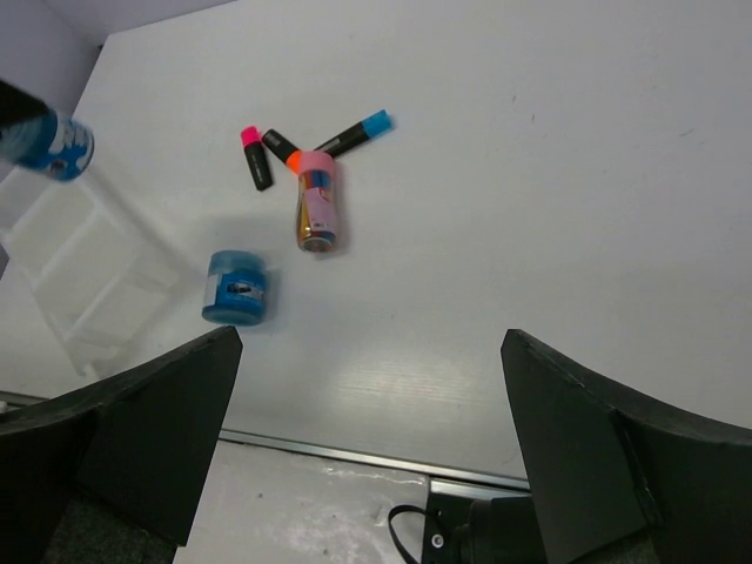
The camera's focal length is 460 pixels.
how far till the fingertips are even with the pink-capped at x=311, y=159 380 mm
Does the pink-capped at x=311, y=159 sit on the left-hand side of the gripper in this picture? yes
